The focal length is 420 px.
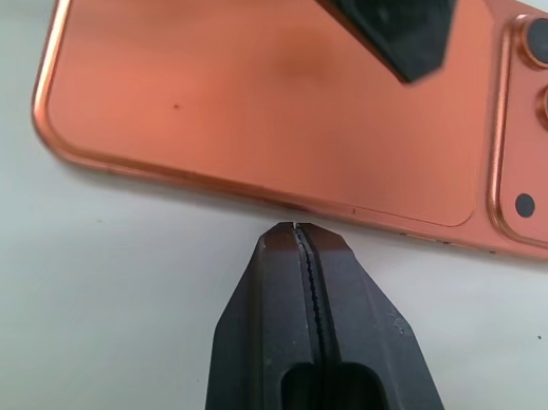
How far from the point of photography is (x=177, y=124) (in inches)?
3.39

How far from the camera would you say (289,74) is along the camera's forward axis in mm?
97

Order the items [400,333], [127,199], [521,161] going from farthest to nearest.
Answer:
[521,161] → [127,199] → [400,333]

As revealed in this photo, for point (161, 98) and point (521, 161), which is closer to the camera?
point (161, 98)

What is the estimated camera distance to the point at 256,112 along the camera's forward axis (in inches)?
3.67

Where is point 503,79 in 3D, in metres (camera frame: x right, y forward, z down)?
(0.066, 0.122, -0.036)

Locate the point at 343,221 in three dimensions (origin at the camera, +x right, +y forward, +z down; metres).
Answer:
(0.016, 0.100, 0.004)

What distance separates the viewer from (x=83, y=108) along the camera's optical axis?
88 mm

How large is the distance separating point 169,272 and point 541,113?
114mm

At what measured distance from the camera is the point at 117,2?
85 mm

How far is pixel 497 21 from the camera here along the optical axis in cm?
12.5

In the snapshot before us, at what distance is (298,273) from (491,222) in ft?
0.228

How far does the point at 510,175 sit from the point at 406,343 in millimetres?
77

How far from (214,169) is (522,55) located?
10.0 cm

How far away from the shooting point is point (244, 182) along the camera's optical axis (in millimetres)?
90

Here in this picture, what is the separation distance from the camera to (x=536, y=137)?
0.122m

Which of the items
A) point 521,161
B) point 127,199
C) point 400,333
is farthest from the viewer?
point 521,161

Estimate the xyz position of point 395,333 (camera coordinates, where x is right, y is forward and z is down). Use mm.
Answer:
(18, 63, 19)

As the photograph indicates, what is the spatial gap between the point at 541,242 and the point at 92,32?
0.412 ft

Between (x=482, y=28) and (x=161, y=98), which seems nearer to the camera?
(x=161, y=98)

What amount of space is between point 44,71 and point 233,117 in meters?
0.040

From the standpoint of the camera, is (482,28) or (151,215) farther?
(482,28)

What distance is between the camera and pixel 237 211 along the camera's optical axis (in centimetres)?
9.5
